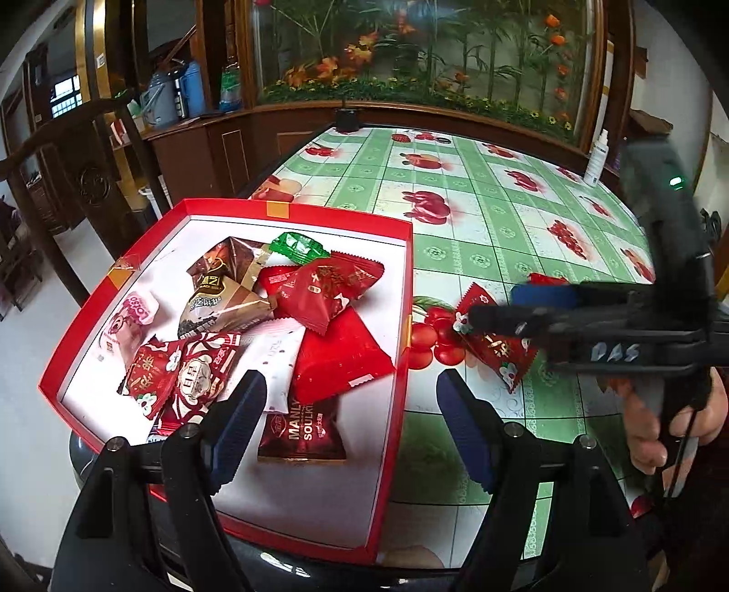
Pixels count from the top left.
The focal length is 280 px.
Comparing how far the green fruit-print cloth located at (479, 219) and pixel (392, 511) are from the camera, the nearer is pixel (392, 511).
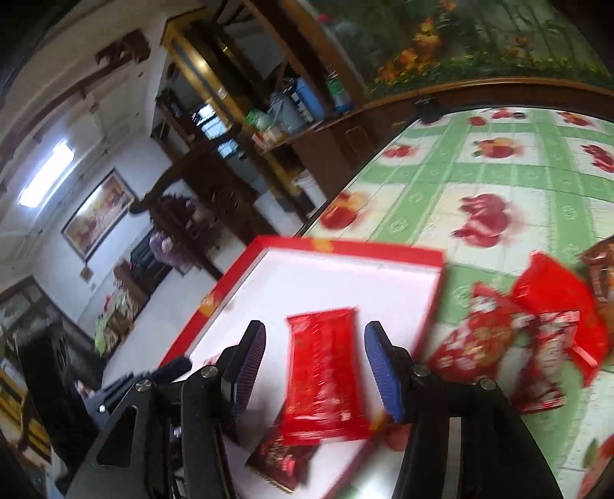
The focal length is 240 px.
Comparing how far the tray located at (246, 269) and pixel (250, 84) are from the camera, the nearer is the tray located at (246, 269).
